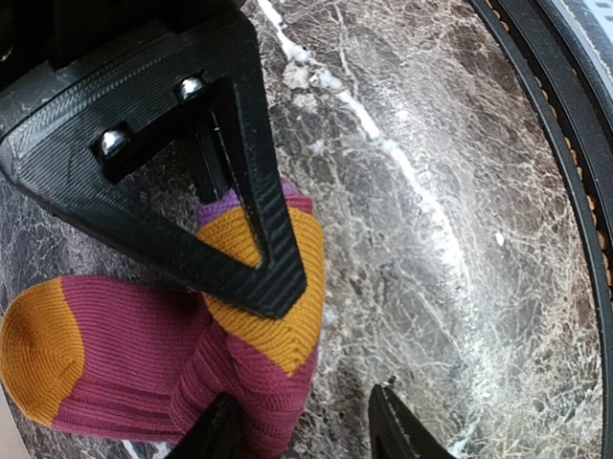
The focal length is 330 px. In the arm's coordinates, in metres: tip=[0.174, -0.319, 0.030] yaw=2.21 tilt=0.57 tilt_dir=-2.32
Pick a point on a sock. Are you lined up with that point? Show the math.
Sock: pixel (250, 358)
Going straight down, the gripper lands at: (306, 404)
Gap right in the picture: about -0.015 m
Gap up in the picture: about 0.018 m
Picture right, in the arm's axes = (cos(yaw), sin(yaw)) = (cos(2.21), sin(2.21)) = (-0.597, 0.803)
Picture up, in the arm's axes = (-sin(yaw), cos(yaw)) = (-0.803, -0.597)
Move = gap right * picture right + gap up * picture up = -0.015 * (-0.597, 0.803) + 0.018 * (-0.803, -0.597) = (-0.005, -0.023) m
Goal = tip + move = (0.174, -0.319) + (-0.005, -0.023) = (0.169, -0.342) m
Length of the move = sqrt((-0.005)^2 + (-0.023)^2) = 0.024 m
Lined up (within 0.02 m)? 0.024 >= 0.02, so no
